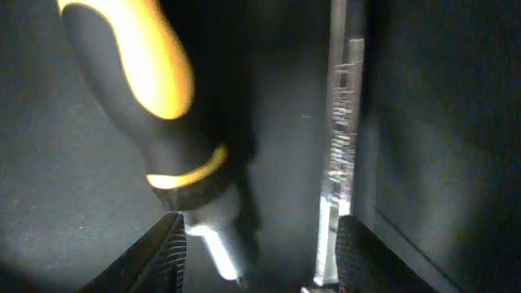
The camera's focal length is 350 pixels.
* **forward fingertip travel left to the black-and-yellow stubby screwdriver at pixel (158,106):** 0.007 metres.
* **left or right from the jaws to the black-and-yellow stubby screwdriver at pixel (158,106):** Left.
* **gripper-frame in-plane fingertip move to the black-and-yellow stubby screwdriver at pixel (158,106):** 0.025 metres to the left and 0.035 metres up.
